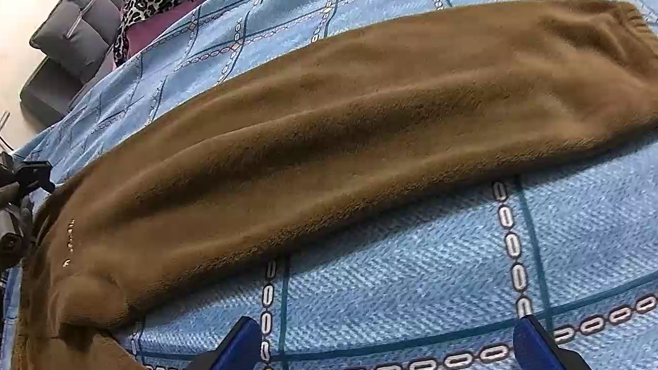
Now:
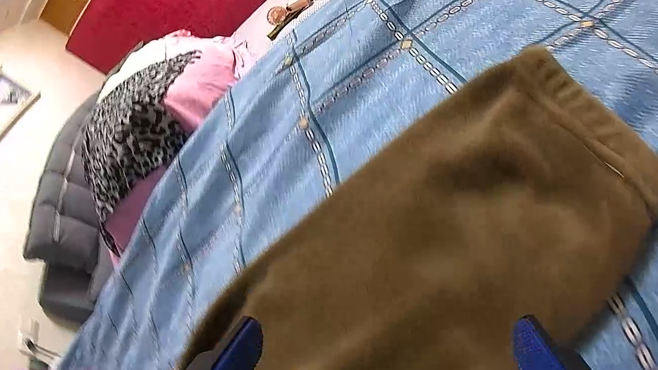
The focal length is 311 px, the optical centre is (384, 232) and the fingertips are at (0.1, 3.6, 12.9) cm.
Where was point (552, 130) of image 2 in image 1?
[629, 39]
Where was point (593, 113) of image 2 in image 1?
[657, 43]
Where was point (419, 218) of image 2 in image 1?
[529, 37]
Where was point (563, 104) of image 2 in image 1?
[639, 32]
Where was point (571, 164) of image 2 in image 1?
[640, 55]
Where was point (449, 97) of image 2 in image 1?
[562, 0]
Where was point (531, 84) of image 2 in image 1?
[623, 16]
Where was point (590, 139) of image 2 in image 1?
[654, 50]
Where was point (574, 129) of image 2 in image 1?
[644, 43]
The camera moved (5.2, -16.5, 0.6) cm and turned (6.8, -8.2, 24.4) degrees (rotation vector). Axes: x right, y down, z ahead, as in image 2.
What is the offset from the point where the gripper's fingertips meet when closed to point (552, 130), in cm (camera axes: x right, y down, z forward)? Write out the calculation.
Same point in image 1: (629, 39)
Lens distortion: too large to triangulate
Depth ~ 15.3 cm
Right of the camera ~ 9.6 cm
Down from the camera ~ -5.9 cm
Offset = (right, down, depth) - fingertips = (9.6, -5.9, 15.3) - (0.1, 3.6, 12.9) = (9.5, -9.5, 2.4) cm
Between the fingers? no
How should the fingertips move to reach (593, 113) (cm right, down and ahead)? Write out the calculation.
Same point in image 1: (657, 43)
Lens distortion: too large to triangulate
Depth ~ 13.6 cm
Right of the camera ~ 11.7 cm
Down from the camera ~ -6.6 cm
Offset = (right, down, depth) - fingertips = (11.7, -6.6, 13.6) - (0.1, 3.6, 12.9) = (11.6, -10.2, 0.7) cm
Between the fingers? no
